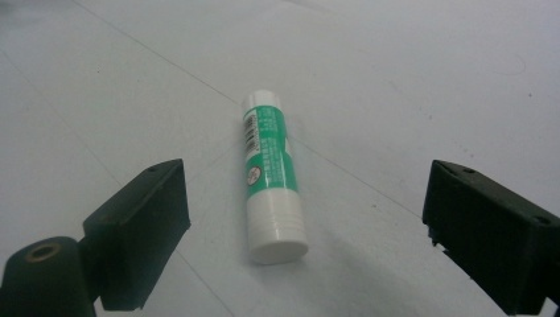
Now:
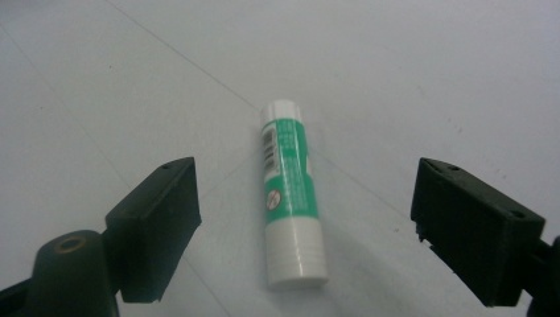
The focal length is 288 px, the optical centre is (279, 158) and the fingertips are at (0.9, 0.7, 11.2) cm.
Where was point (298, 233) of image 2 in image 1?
[276, 202]
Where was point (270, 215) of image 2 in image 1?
[250, 190]
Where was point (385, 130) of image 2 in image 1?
[360, 119]
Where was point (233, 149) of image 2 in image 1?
[216, 140]
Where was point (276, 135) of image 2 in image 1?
[256, 119]
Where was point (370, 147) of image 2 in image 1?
[347, 134]
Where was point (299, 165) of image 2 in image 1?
[278, 145]
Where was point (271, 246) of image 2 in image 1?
[250, 216]
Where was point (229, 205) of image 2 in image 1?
[212, 189]
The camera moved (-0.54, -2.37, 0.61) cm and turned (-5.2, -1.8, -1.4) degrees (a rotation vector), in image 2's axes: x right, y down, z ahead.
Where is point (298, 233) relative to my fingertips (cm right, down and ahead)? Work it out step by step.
In image 1: (276, 202)
Lens distortion: small
With the camera's turn undone = (276, 202) rotated by (5.2, 1.8, 1.4) degrees = (284, 176)
Parallax in y = 176 - 233 = -57 px
Pixels from centre = 176 - 158 = 18 px
Depth = (focal length × move down - pixels from centre × move ahead) / parallax = (288 × (-2.37) - 18 × 0.61) / (-57) = (-682.56 - 10.98) / (-57) = -693.54 / (-57) = 12.2 cm
Right of the camera = (x - centre x) × depth / focal length = (298 - 279) × 12.2 / 288 = 0.8 cm
Down from the camera = (y - centre y) × depth / focal length = (233 - 158) × 12.2 / 288 = 3.2 cm
From the fingertips = (right, down, depth) - fingertips = (0.8, 3.2, 12.2) - (0.9, 0.7, 11.2) = (-0.1, 2.5, 1.0) cm
Between the fingers? no
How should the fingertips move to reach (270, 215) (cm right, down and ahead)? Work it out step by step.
In image 1: (250, 190)
Lens distortion: small
With the camera's turn undone = (250, 190) rotated by (5.2, 1.8, 1.4) degrees = (259, 163)
Parallax in y = 163 - 215 = -52 px
Pixels from centre = 163 - 158 = 5 px
Depth = (focal length × move down - pixels from centre × move ahead) / parallax = (288 × (-2.37) - 5 × 0.61) / (-52) = (-682.56 - 3.05) / (-52) = -685.61 / (-52) = 13.2 cm
Right of the camera = (x - centre x) × depth / focal length = (270 - 279) × 13.2 / 288 = -0.4 cm
Down from the camera = (y - centre y) × depth / focal length = (215 - 158) × 13.2 / 288 = 2.6 cm
From the fingertips = (right, down, depth) - fingertips = (-0.4, 2.6, 13.2) - (0.9, 0.7, 11.2) = (-1.3, 1.9, 2.0) cm
Between the fingers? no
